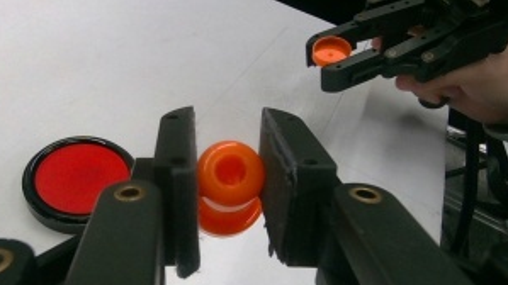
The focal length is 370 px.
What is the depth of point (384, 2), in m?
0.28
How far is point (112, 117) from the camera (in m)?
0.28
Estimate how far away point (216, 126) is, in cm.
29.8
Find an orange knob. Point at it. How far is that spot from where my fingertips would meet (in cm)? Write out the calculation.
Where the fingertips would meet: pixel (218, 158), depth ≈ 10.8 cm
Orange knob: pixel (230, 170), depth ≈ 10.5 cm
Ahead = object depth − fingertip depth = 10.5 − 10.8 = -0.3 cm
Right of the fingertips ≈ 0.3 cm
Down from the fingertips ≈ 0.3 cm
Total distance = √(ahead² + right² + down²) = √((-0.3)² + 0.3² + 0.3²) = 0.5 cm
